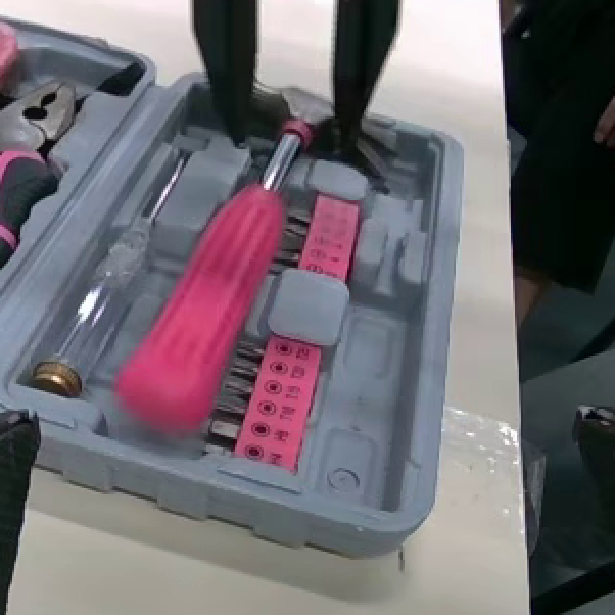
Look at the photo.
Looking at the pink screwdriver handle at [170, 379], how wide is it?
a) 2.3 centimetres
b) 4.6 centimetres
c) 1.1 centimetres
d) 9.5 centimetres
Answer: a
